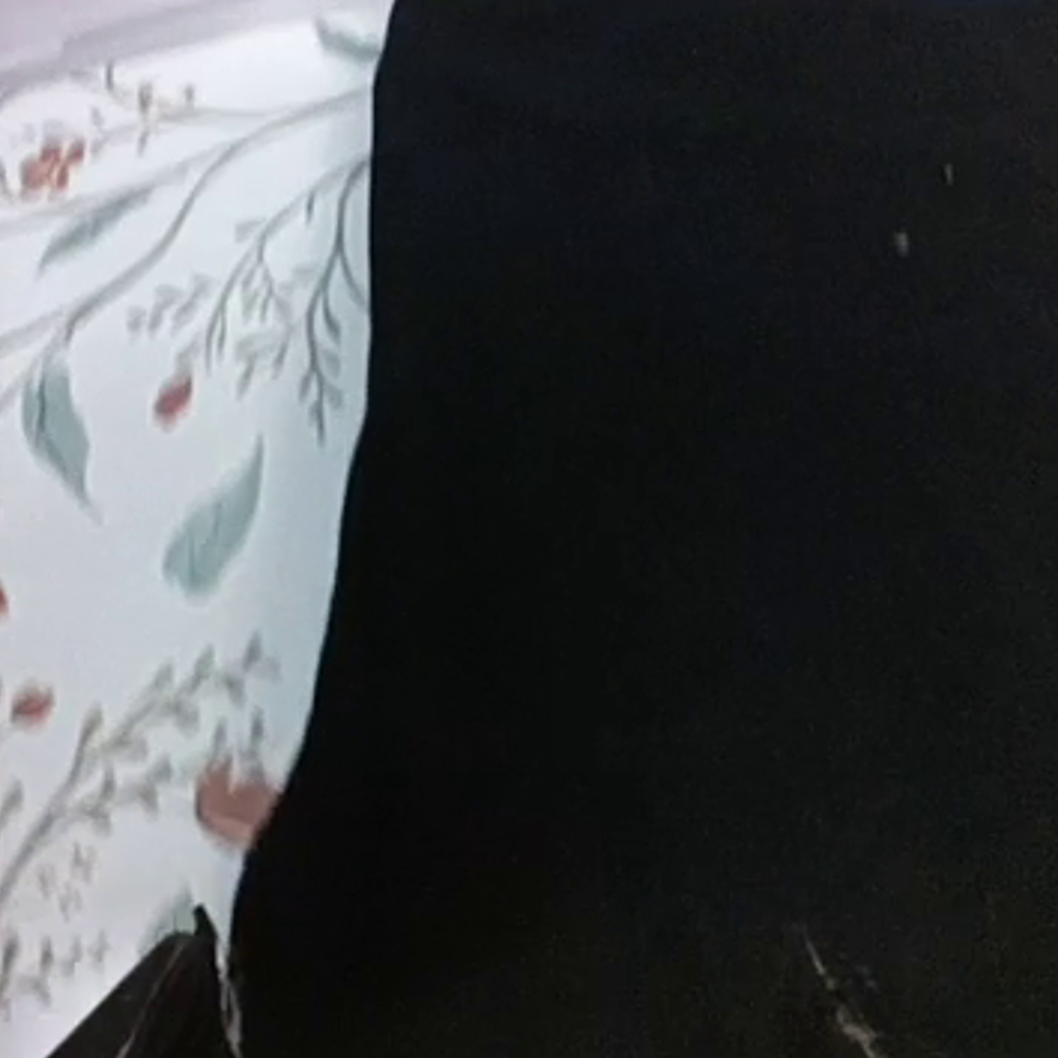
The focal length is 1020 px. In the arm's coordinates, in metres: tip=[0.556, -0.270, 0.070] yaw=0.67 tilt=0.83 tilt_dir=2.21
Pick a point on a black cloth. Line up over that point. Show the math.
Black cloth: pixel (865, 515)
Spot straight below the gripper: (484, 938)
Gap right in the picture: about 0.071 m
Gap up in the picture: about 0.074 m
Picture right, in the arm's axes = (cos(yaw), sin(yaw)) = (cos(0.67), sin(0.67)) = (0.784, 0.621)
Picture up, in the arm's axes = (-sin(yaw), cos(yaw)) = (-0.621, 0.784)
Move = gap right * picture right + gap up * picture up = 0.071 * (0.784, 0.621) + 0.074 * (-0.621, 0.784) = (0.010, 0.102) m
Goal = tip + move = (0.556, -0.270) + (0.010, 0.102) = (0.566, -0.168) m
Distance to move = sqrt(0.010^2 + 0.102^2) = 0.102 m
Lined up already (within 0.02 m)? 0.102 >= 0.02, so no
